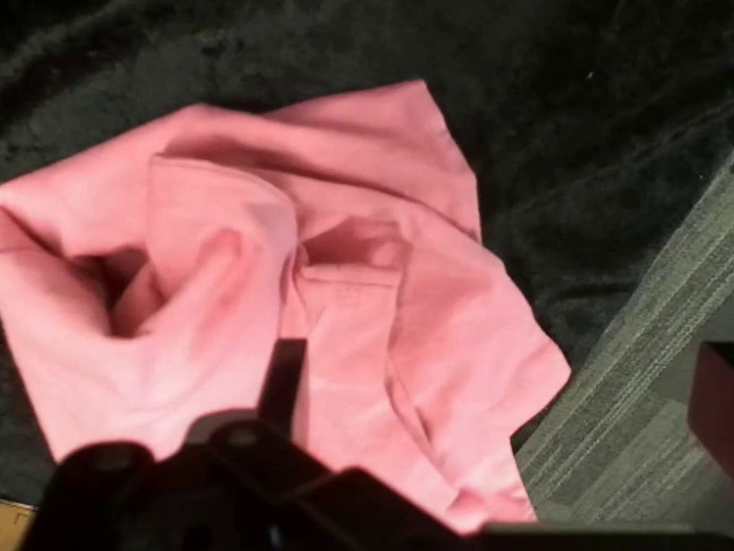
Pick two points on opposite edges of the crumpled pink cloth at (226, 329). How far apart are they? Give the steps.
Real span ≈ 16.2 cm
Edge pixels: (11, 353), (524, 298)
Span in pixels = sqrt((524 - 11)^2 + (353 - 298)^2) = 516 px
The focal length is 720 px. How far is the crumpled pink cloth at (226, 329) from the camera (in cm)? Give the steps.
Distance from the camera = focal length * real span / span in pixels = 720 * 16.2 / 516 = 22.6 cm
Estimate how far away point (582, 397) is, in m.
1.509
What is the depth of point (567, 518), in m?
1.705
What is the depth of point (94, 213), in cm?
20.7
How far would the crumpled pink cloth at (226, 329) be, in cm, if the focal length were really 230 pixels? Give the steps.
Distance from the camera = focal length * real span / span in pixels = 230 * 16.2 / 516 = 7.2 cm
